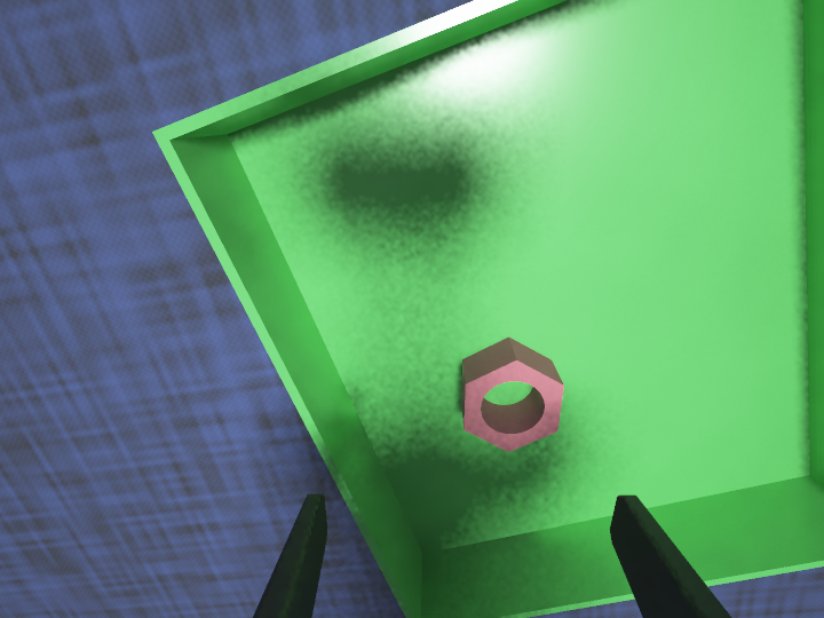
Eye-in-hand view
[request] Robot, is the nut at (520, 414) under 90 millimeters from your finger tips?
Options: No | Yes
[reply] Yes
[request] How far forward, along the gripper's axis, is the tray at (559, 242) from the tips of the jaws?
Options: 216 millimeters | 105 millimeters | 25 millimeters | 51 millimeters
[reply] 51 millimeters
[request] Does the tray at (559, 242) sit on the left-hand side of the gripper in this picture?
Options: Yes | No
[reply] No
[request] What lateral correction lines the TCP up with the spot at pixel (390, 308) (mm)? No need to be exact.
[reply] 17 millimeters to the left
